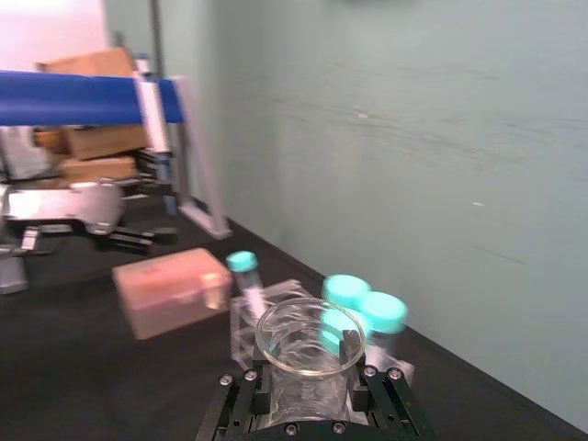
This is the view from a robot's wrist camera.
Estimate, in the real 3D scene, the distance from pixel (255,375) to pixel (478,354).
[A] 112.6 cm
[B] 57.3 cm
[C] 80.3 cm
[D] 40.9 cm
[C]
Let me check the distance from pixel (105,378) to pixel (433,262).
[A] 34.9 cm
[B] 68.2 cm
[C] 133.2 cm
[B]
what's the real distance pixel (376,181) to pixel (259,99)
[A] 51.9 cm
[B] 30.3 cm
[A]
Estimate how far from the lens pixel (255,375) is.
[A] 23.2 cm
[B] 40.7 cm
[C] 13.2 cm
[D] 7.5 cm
[C]
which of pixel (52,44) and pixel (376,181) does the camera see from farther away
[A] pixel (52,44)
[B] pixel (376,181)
[A]
